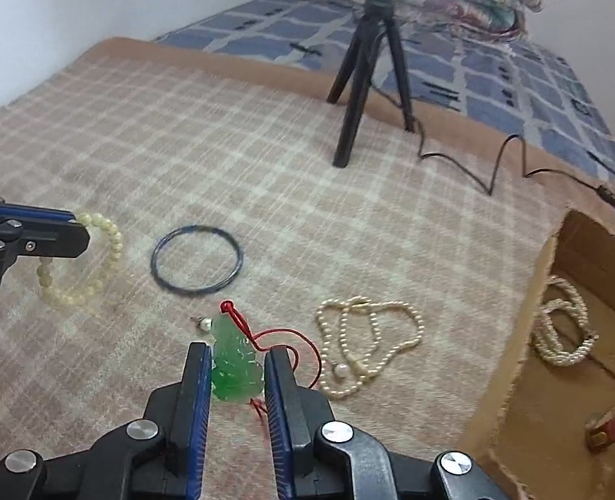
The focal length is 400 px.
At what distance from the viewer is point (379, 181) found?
1.269 feet

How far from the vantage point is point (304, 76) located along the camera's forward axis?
21.29 inches

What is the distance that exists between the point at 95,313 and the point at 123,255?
0.057 metres

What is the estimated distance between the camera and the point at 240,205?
13.45 inches

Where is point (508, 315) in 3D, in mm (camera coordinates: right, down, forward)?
(168, 52, 295)

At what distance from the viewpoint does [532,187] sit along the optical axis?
428 millimetres

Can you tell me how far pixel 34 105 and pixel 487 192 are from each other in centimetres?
59.7

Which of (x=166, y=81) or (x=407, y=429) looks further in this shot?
(x=166, y=81)

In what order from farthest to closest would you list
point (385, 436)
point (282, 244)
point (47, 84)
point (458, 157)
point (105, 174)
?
point (47, 84) → point (458, 157) → point (105, 174) → point (282, 244) → point (385, 436)

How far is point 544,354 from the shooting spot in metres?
0.262

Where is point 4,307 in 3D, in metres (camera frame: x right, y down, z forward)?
(-0.229, 0.045, 0.237)

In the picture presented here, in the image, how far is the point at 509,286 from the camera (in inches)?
12.48

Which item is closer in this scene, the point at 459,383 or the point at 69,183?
the point at 459,383

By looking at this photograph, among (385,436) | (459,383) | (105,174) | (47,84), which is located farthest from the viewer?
(47,84)

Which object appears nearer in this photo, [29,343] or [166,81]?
[29,343]

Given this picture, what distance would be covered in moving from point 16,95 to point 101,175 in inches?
12.36

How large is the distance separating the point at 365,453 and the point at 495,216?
36.8 cm

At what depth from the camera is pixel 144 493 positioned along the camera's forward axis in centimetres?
5.7

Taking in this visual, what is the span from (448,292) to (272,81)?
0.377 metres

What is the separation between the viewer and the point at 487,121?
567mm

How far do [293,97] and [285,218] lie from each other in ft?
0.750

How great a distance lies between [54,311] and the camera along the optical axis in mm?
244

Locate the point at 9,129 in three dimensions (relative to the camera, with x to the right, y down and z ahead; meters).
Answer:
(-0.380, -0.162, 0.391)
